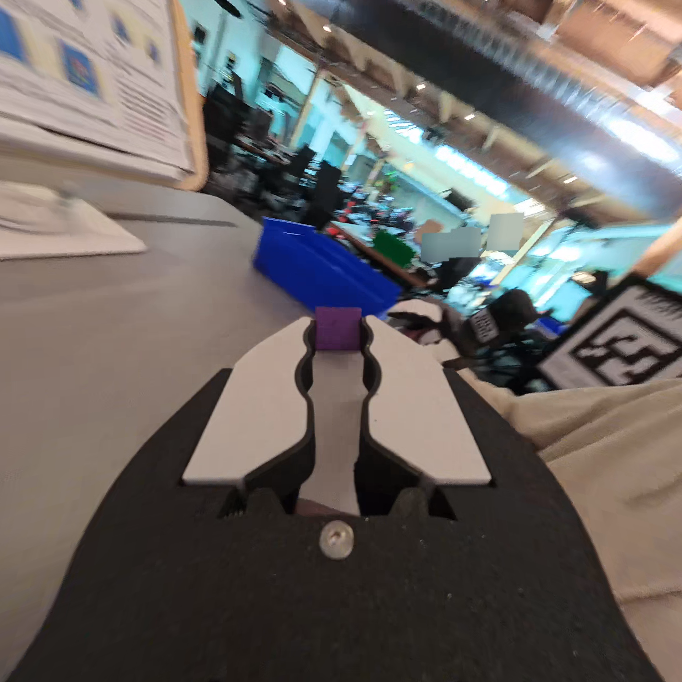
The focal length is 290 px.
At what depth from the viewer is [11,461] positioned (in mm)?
176

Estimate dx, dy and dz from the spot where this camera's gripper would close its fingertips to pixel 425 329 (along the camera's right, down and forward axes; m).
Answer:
(0.115, -0.006, 0.242)

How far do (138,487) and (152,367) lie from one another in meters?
0.262

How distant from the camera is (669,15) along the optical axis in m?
2.464

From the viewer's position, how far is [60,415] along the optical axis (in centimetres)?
20.9

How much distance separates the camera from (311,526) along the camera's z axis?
5.1cm

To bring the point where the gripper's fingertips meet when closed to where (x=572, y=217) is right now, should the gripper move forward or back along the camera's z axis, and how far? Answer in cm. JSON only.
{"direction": "forward", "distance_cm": 332.2}

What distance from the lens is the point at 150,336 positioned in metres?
0.311

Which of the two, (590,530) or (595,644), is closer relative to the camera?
(595,644)

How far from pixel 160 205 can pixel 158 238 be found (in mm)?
179

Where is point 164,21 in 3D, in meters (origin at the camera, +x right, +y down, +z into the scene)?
(-0.216, -0.391, 0.351)

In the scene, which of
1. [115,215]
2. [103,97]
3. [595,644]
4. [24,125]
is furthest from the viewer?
[115,215]

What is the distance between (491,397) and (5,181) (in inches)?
31.94

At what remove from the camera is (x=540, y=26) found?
293.0cm

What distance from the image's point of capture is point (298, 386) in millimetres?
88

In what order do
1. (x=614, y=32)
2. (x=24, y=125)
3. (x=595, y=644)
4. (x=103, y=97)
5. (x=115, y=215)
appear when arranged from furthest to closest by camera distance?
(x=614, y=32) > (x=115, y=215) > (x=103, y=97) > (x=24, y=125) > (x=595, y=644)

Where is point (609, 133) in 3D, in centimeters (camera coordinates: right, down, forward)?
(285.2, -220.3, 303.6)

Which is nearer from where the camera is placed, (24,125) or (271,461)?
(271,461)

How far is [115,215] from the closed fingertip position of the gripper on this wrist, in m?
0.537

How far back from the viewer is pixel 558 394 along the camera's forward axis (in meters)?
0.485

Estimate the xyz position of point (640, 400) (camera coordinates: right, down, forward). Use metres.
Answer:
(0.406, 0.081, 0.388)

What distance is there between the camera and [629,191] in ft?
11.028

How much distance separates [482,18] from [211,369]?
4211mm

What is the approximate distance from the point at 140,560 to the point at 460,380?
0.087 meters

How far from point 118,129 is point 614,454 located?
2.245 ft

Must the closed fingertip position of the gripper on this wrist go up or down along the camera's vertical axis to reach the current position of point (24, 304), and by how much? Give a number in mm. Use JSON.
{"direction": "up", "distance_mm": 24}

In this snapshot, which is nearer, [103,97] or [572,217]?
[103,97]
